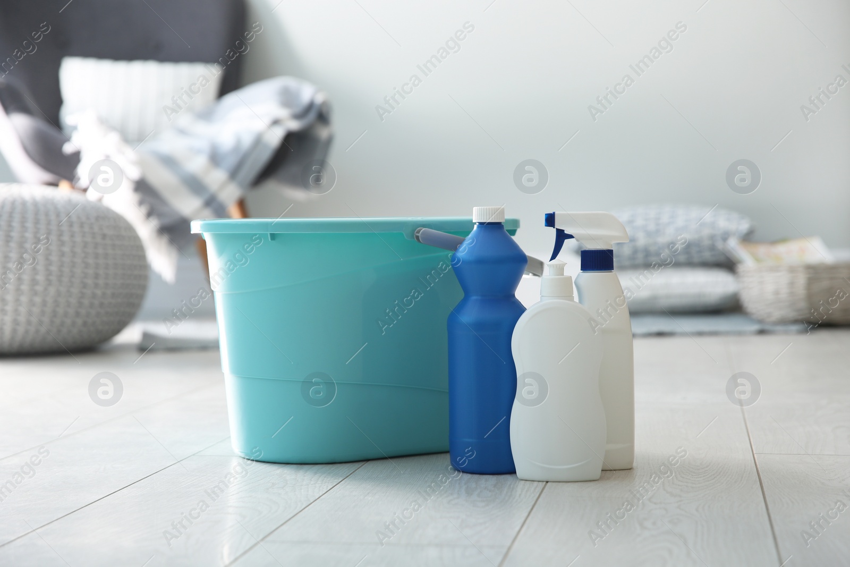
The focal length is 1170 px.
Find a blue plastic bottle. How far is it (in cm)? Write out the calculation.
Position in the image: (484, 344)
Edges: (478, 472), (491, 206)
Size in the image = sqrt((491 - 478)**2 + (472 - 206)**2) = 266 px
Physical size ~ 28.6 cm
Distance from the camera = focal length * physical size / size in the image = 1170 * 28.6 / 266 = 125.8 cm
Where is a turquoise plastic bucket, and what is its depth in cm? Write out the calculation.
Position in the image: (332, 335)
Edges: (269, 220), (401, 452)
Size in the image = sqrt((401 - 269)**2 + (452 - 220)**2) = 267 px
Physical size ~ 30.2 cm
Distance from the camera = focal length * physical size / size in the image = 1170 * 30.2 / 267 = 132.3 cm
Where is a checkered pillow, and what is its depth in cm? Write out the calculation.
Position in the image: (678, 234)
Edges: (614, 246), (752, 229)
Size in the image = sqrt((752 - 614)**2 + (246 - 229)**2) = 139 px
Physical size ~ 34.9 cm
Distance from the camera = focal length * physical size / size in the image = 1170 * 34.9 / 139 = 293.8 cm
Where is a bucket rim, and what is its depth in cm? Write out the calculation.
Position in the image: (339, 225)
Edges: (191, 227), (518, 222)
Size in the image = sqrt((518 - 191)**2 + (227 - 222)**2) = 327 px
Physical size ~ 36.0 cm
Distance from the camera = focal length * physical size / size in the image = 1170 * 36.0 / 327 = 128.8 cm
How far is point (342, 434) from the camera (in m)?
1.326
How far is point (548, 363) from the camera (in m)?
1.217
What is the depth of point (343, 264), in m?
1.298
